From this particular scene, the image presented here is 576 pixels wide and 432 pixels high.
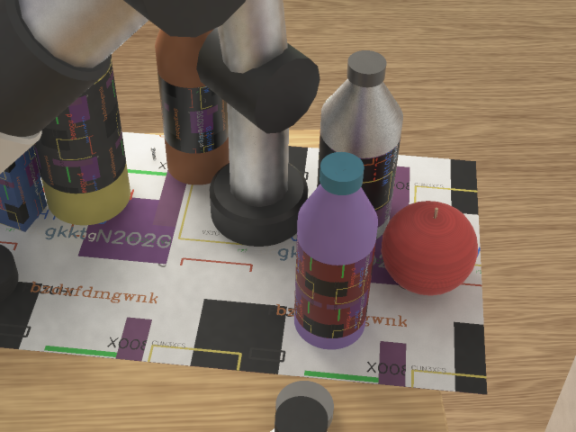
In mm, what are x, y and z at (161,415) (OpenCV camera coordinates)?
(-95, 150, 714)

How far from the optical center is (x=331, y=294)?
70.7 cm

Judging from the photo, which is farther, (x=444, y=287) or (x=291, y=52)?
(x=444, y=287)

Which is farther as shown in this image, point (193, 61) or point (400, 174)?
point (400, 174)

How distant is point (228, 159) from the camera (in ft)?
2.917

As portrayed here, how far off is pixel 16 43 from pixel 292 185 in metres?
0.423

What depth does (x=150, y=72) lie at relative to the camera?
2367mm

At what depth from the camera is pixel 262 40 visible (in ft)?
2.254

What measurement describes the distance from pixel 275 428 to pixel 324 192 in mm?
190

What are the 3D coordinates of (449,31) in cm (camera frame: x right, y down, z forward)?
(42.7, -48.7, 250.8)

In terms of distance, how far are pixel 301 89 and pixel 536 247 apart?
136.1 centimetres

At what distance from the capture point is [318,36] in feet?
8.149

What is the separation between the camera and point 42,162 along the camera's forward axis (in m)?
0.804

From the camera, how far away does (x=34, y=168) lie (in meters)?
0.821

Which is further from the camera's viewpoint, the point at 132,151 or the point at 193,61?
the point at 132,151

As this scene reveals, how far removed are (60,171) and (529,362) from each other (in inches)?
48.01

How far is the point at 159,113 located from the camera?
2.259m

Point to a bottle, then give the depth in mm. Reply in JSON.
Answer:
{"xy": [365, 129], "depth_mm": 745}
